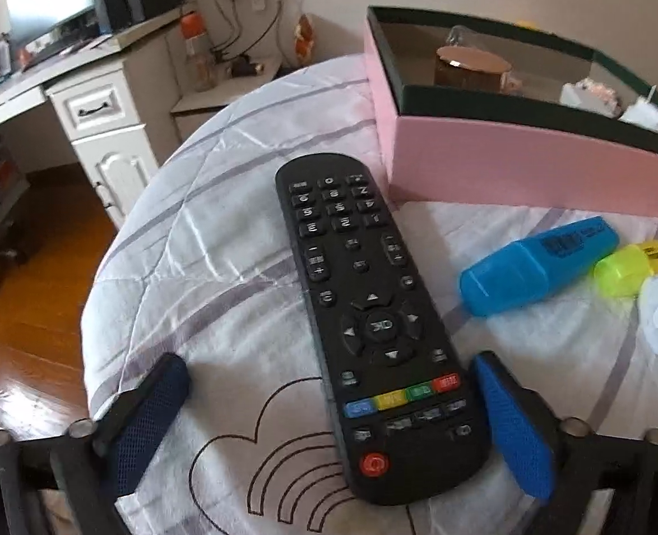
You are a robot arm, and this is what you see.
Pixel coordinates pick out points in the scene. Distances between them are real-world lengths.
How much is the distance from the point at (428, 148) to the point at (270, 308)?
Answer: approx 9.2 centimeters
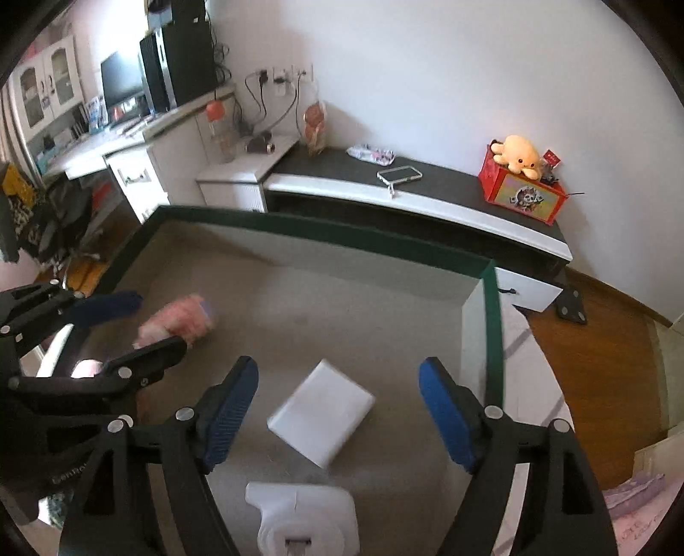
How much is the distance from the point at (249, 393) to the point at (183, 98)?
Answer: approx 106.2 centimeters
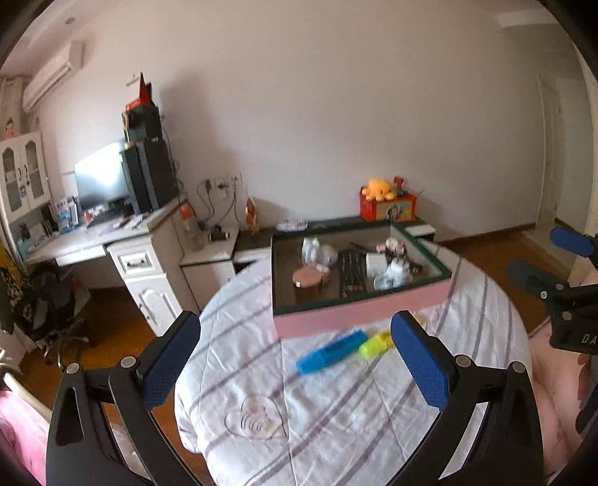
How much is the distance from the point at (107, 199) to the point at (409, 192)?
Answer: approx 203.2 centimeters
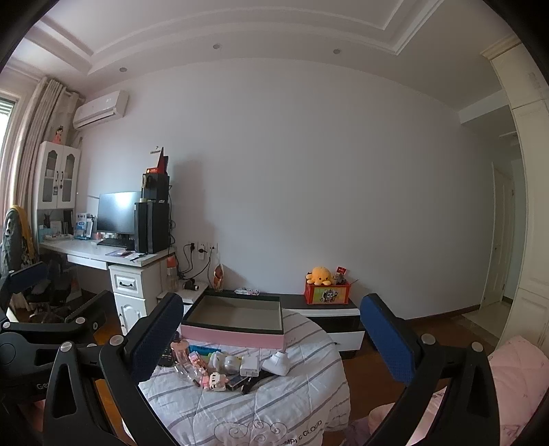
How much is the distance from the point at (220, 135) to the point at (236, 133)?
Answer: approx 13.9 centimeters
